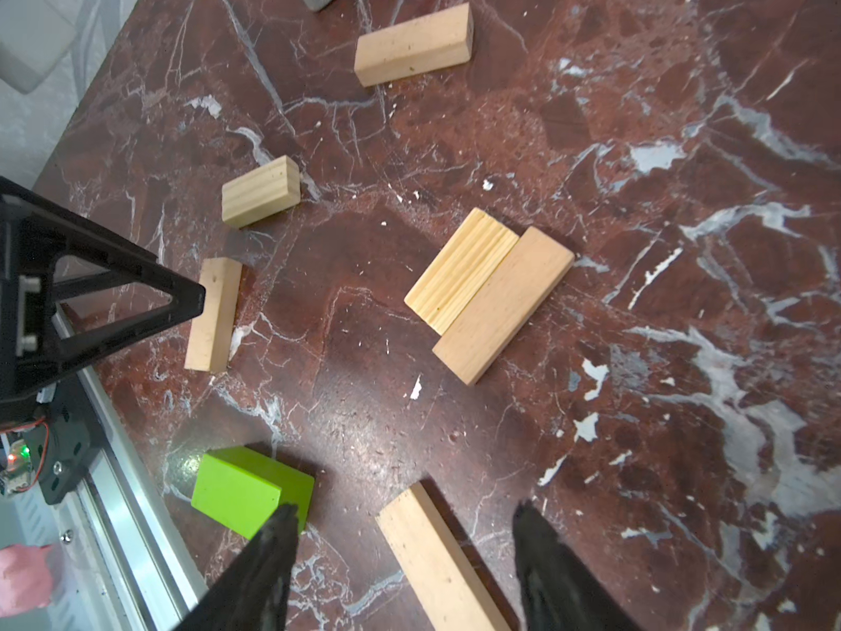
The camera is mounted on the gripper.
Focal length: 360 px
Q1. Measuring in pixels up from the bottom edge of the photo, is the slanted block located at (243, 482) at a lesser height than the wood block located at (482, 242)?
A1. yes

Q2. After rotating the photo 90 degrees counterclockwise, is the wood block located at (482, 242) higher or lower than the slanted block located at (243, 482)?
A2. higher

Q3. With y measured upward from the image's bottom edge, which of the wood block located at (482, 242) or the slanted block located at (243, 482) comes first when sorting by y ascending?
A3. the slanted block

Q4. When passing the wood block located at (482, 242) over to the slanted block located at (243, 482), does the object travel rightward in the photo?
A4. no

